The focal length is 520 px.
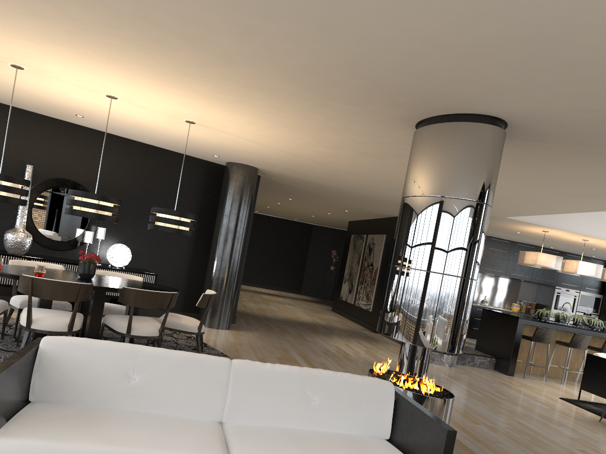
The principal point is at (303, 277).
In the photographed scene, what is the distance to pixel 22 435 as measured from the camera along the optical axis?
6.87ft

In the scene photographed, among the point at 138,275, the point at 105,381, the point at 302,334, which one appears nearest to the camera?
the point at 105,381

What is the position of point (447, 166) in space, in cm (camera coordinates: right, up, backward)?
(113, 86, -408)

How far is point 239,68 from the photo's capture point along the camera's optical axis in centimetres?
396

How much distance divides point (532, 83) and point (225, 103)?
2832 millimetres

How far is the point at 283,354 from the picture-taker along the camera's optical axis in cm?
749

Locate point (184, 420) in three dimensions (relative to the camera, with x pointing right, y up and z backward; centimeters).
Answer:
(-61, -73, -266)

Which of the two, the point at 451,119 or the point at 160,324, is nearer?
the point at 451,119

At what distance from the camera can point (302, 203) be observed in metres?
13.0

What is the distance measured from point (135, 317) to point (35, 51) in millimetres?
2712

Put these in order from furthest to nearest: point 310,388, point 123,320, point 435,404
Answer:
1. point 123,320
2. point 435,404
3. point 310,388

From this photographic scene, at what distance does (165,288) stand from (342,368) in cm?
269

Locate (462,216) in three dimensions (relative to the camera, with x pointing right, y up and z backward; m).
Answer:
(1.22, 0.46, -4.01)

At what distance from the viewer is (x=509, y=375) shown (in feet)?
30.6

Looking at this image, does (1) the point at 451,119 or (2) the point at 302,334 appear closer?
(1) the point at 451,119

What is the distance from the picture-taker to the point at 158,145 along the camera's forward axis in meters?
8.21

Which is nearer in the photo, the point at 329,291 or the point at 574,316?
the point at 574,316

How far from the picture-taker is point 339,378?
2955 millimetres

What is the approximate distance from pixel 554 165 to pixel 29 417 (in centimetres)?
488

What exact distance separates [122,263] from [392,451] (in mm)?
5998

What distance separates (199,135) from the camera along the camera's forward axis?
6.78 meters

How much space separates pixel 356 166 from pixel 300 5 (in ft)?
14.0

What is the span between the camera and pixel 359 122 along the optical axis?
15.8ft
